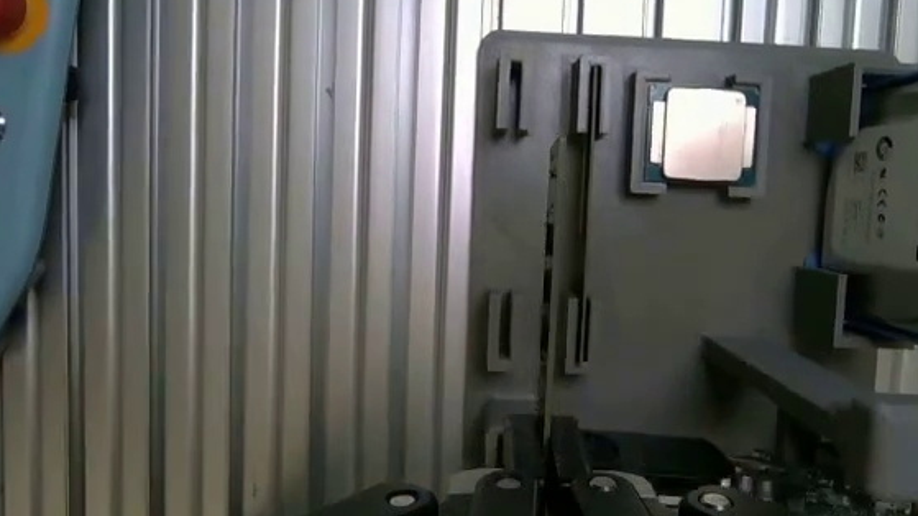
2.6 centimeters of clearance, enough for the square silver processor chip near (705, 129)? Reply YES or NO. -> NO
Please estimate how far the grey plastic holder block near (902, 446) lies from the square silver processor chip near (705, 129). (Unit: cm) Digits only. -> 16.2
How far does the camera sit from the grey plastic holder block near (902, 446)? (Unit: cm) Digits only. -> 18.3
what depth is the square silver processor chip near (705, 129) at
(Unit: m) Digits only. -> 0.299
